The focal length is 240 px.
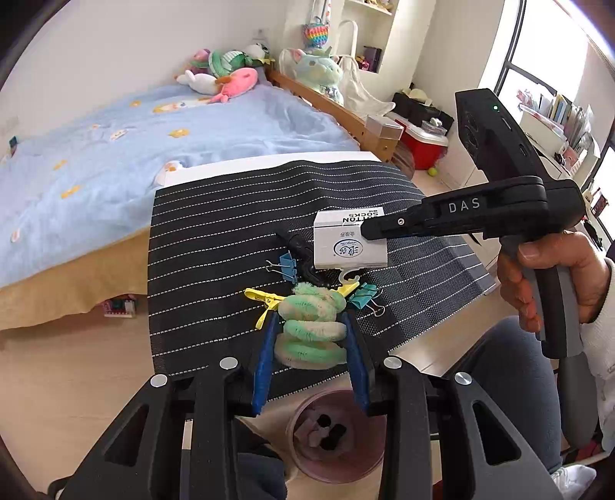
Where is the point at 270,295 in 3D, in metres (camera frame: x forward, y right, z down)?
(0.195, -0.034, 0.029)

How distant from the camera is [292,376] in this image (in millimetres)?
171

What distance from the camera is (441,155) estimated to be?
140.1 cm

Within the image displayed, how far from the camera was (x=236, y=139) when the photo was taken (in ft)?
1.61

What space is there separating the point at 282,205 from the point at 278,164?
0.11 metres

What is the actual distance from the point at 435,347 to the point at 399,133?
697 mm

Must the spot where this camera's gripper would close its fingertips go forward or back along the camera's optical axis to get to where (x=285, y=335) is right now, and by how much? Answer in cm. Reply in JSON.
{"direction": "back", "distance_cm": 2.6}

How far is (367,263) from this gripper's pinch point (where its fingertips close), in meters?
0.10

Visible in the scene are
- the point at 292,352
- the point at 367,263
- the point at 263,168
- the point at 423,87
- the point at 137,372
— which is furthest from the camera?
the point at 423,87

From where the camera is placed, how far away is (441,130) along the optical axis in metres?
1.23

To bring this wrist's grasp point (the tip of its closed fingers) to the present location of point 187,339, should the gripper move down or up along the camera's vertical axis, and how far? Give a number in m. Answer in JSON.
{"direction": "down", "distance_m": 0.032}

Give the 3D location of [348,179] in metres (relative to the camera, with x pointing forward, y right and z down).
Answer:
(0.356, 0.060, -0.130)

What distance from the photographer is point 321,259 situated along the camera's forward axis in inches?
8.27

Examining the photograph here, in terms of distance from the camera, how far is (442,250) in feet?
0.93

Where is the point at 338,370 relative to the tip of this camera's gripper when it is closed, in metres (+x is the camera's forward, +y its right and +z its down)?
(0.049, 0.024, 0.056)

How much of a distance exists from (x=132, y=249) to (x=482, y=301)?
1291 millimetres

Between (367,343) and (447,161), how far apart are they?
1789 mm

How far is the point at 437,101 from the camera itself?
1244mm

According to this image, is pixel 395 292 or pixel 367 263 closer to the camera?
pixel 367 263

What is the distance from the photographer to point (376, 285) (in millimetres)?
231

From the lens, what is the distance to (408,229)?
16.5cm

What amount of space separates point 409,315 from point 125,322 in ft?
2.66

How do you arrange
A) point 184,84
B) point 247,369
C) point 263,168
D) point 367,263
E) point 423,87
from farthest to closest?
point 423,87 > point 184,84 > point 263,168 > point 367,263 > point 247,369

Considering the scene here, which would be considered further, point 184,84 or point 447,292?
point 184,84

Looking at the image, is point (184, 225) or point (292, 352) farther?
point (184, 225)

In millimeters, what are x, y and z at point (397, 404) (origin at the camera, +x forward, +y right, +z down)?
(58, 26, 42)

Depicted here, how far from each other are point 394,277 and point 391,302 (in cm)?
3.5
